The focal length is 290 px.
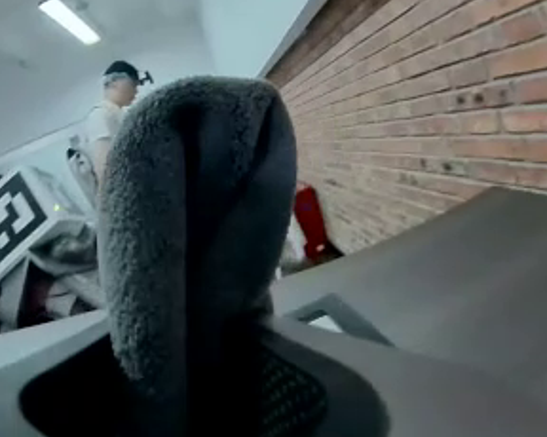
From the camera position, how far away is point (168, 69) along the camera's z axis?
3.613 m

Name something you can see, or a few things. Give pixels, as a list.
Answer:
- cloth (190, 247)

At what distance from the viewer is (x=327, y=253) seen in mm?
2365

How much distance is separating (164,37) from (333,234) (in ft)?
11.966

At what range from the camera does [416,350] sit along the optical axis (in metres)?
0.354

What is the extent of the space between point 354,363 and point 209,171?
2.74 inches

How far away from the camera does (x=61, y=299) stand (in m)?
0.155

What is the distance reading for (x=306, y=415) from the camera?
0.248 feet

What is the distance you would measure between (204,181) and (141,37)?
4.638 meters

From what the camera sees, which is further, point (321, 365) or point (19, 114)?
point (19, 114)

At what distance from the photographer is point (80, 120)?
3435 mm

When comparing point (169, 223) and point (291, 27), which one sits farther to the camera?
point (291, 27)

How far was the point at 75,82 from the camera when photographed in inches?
129.32

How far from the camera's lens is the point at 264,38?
1.488 meters

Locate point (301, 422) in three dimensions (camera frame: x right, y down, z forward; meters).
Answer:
(0.010, 0.058, 0.077)

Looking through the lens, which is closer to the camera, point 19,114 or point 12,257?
point 12,257

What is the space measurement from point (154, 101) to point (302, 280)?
552mm

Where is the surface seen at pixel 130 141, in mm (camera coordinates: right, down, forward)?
(-39, -21, 71)
